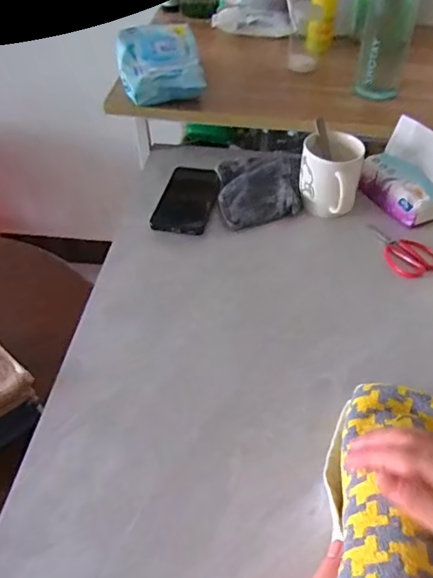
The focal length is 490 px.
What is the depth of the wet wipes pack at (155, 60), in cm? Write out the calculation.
Opposite edges: (117, 68), (203, 68)
Physical size ≈ 13.4 cm
Apparent size = 203 − 117 = 86 px
Distance = focal length × physical size ÷ apparent size = 490 × 13.4 ÷ 86 = 76.3 cm
